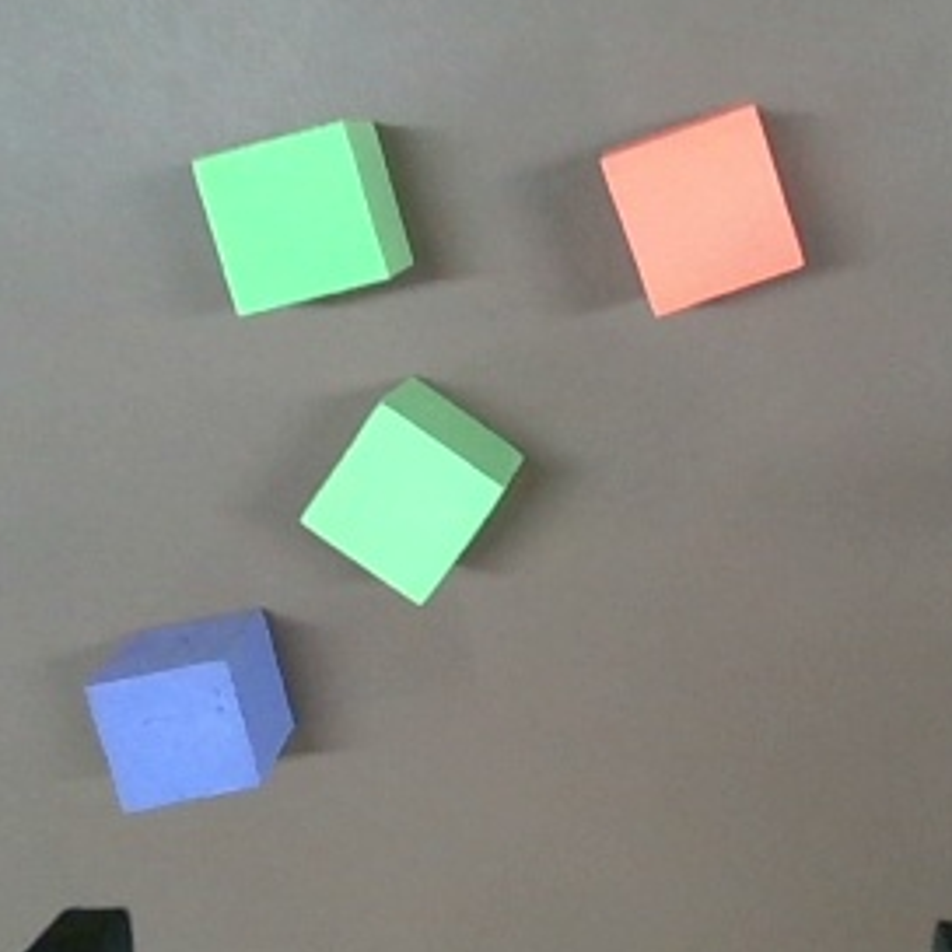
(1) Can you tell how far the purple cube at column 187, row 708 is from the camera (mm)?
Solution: 563
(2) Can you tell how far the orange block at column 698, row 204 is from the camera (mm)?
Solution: 507
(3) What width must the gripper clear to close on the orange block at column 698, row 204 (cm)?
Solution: 6.4
